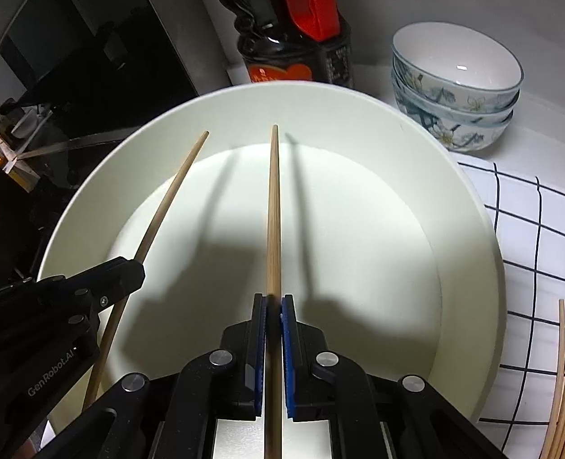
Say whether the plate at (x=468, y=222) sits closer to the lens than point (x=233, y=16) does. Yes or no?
yes
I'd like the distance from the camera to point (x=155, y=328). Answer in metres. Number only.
0.169
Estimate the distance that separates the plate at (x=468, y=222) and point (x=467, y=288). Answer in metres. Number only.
0.032
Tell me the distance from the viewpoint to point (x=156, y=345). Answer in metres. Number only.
0.163
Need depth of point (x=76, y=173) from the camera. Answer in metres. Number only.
0.369
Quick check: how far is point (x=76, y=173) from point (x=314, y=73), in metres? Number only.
0.414
